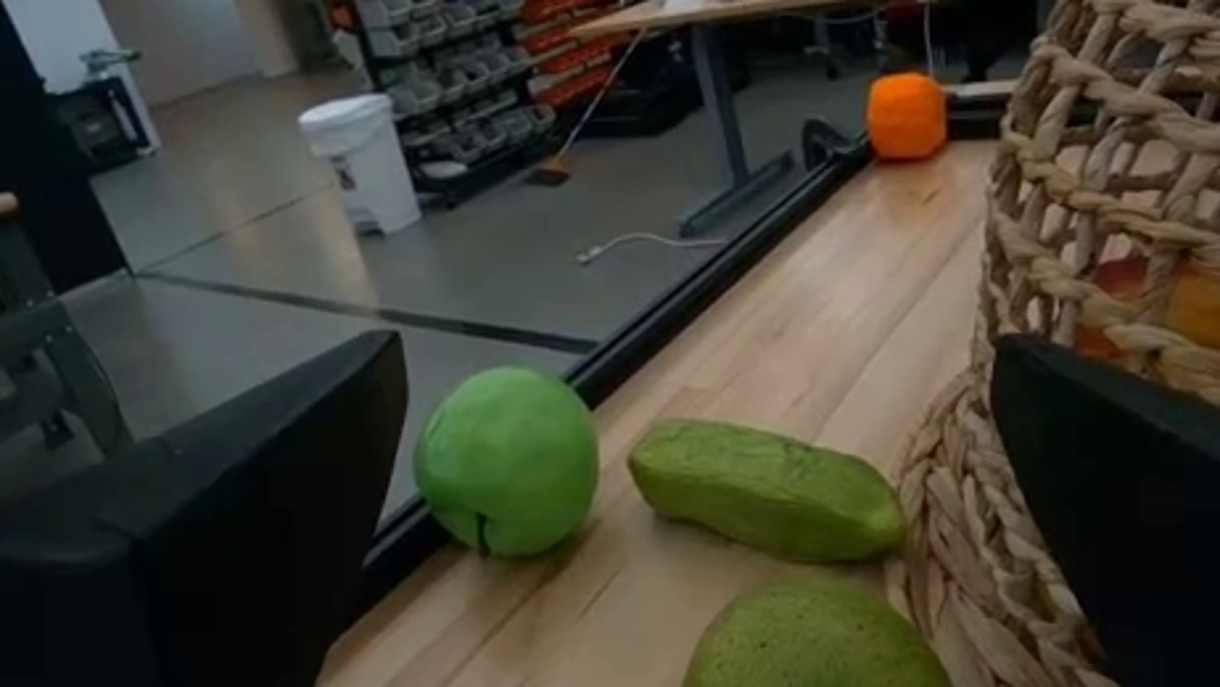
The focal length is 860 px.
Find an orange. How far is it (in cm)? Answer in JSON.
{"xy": [907, 114], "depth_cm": 73.0}
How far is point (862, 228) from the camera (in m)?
0.635
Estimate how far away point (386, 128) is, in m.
3.820
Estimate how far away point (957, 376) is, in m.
0.429
